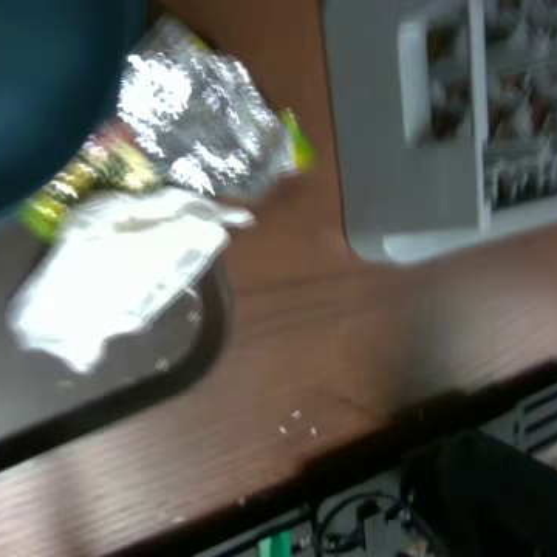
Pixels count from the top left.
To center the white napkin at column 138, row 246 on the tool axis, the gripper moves 0.035 m to the left and 0.030 m down.
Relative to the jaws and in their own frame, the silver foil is 0.003 m to the right, 0.026 m up and 0.195 m forward.
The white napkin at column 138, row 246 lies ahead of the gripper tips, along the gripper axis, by 0.177 m.
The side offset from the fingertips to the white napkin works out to 0.035 m to the left.
